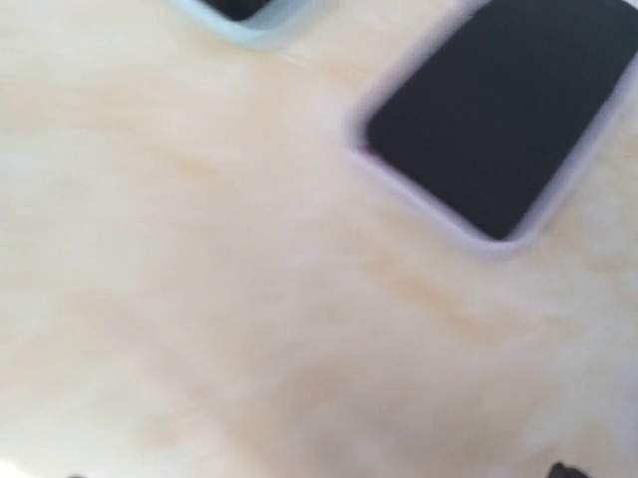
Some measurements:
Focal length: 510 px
Q: Using depth, how far is the lilac case seen at (x=498, y=129) from the point at (x=322, y=446)?
A: Approximately 12.9 cm
Q: 12 cm — is the lilac case seen at (x=498, y=129) closer than that to the camera? Return a boolean.
A: False
Q: How far from the point at (x=443, y=120) is the point at (x=556, y=105)?
A: Approximately 4.7 cm
Q: whether the point at (x=322, y=446) is farther from the viewer than the point at (x=556, y=105)
Return a boolean.
A: False
Q: What distance separates the point at (x=165, y=259) from the camera?
A: Approximately 18.2 cm
Q: From this vantage point, how far off is the point at (x=114, y=353)?
A: Approximately 17.2 cm
